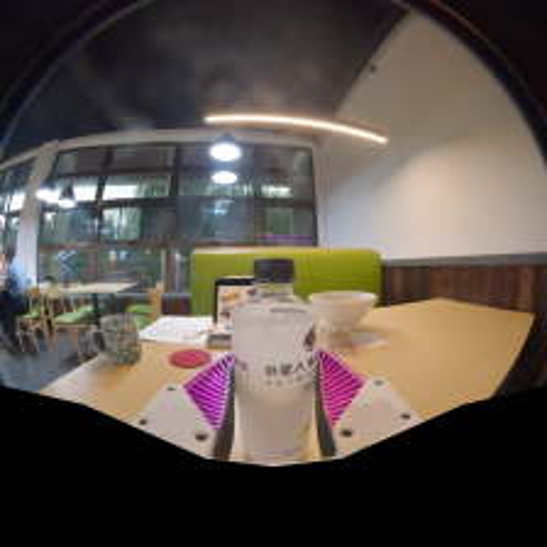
What's the z-distance of the bottle at (272, 362) from the camera in m?
=> Around 0.10 m.
Please tell me the depth of the spot at pixel (162, 155) as seen from the camera. Give it in m.
=> Its depth is about 2.53 m.
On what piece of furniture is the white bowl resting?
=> On the wooden table
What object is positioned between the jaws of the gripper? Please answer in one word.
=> Bottle
From the spot at pixel (108, 328), how far is the bottle at (272, 362) in m?
=> Looks like 0.38 m.
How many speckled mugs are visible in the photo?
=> One mug
